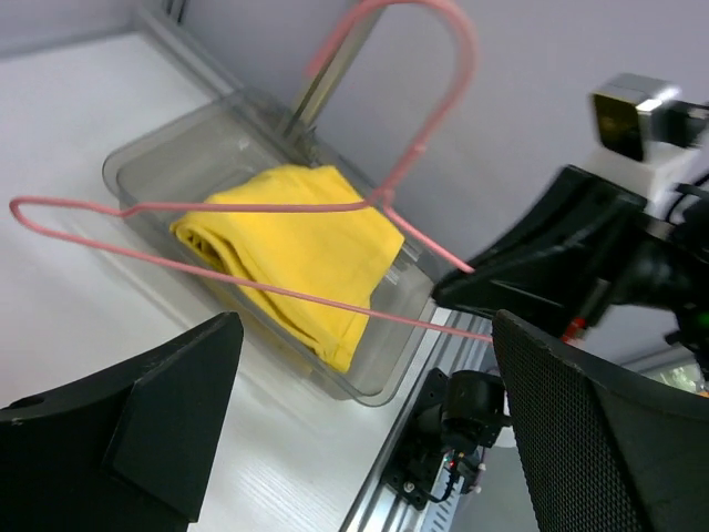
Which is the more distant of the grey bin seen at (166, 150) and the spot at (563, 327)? the grey bin seen at (166, 150)
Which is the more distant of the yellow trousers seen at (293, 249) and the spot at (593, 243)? the yellow trousers seen at (293, 249)
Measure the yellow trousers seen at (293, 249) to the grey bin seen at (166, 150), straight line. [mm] approximately 203 mm
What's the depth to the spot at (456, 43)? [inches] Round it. approximately 22 in
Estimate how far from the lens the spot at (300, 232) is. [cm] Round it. approximately 60 cm
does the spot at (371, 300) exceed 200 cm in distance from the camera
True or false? false
